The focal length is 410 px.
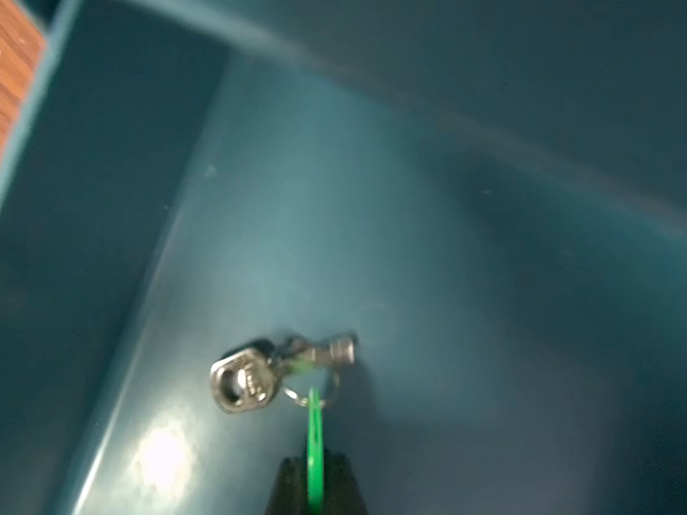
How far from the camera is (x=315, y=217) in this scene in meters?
0.11

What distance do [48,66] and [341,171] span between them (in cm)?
6.9

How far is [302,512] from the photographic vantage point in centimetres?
7.7

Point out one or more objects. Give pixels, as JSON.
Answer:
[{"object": "pulled-out drawer", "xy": [86, 164]}, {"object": "green tag", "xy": [312, 430]}]

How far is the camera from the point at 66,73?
6.6cm

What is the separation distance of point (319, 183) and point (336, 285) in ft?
0.09

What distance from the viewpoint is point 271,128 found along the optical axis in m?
0.11

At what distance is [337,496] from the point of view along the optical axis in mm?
81

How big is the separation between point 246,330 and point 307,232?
3.1 centimetres

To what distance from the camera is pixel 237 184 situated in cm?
10.8

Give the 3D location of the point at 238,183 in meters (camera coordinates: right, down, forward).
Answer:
(-0.029, -0.019, 0.108)

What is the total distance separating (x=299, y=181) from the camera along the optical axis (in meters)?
0.11

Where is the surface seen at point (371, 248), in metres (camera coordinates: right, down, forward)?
(0.007, -0.003, 0.113)

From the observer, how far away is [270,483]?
0.12 m
